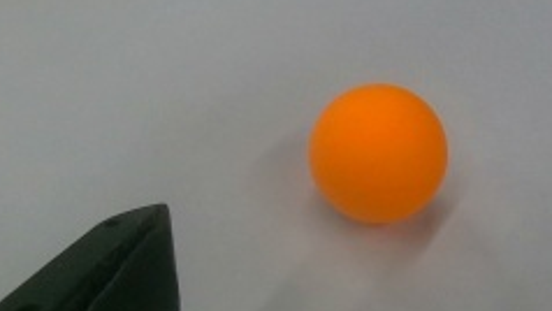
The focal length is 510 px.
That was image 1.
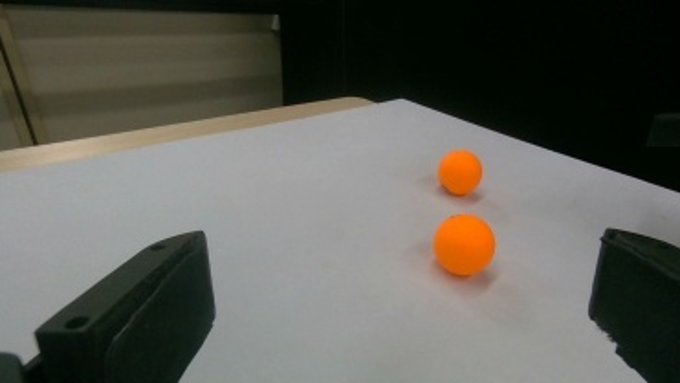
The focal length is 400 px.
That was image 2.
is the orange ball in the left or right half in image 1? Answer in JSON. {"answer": "right"}
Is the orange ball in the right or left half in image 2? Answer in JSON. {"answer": "right"}
